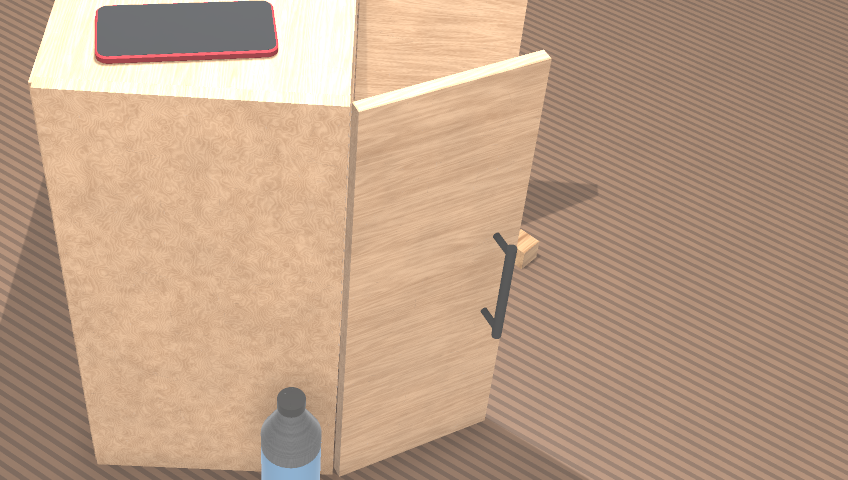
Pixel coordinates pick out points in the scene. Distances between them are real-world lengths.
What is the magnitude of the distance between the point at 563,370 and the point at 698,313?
0.219 metres

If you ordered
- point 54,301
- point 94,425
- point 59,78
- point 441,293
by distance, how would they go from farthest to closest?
point 54,301
point 94,425
point 441,293
point 59,78

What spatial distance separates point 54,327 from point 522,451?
606 millimetres

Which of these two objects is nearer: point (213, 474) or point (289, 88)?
point (289, 88)

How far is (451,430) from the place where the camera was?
158.2 cm

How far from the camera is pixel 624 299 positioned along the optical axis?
176.3 cm

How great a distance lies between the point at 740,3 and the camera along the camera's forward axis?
89.02 inches

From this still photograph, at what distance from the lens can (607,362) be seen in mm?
1685

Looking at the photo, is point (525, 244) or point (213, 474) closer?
point (213, 474)

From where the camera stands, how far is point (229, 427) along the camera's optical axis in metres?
1.469

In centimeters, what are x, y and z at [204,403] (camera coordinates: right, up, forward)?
(-24.0, -17.9, 143.7)

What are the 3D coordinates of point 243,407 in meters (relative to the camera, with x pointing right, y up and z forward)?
(-0.198, -0.184, 1.442)

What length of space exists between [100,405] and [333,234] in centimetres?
38.0

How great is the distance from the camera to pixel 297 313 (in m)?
1.328

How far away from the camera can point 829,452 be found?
1.613 meters

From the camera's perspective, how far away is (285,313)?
1.328 metres

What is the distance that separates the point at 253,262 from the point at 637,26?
1.122m
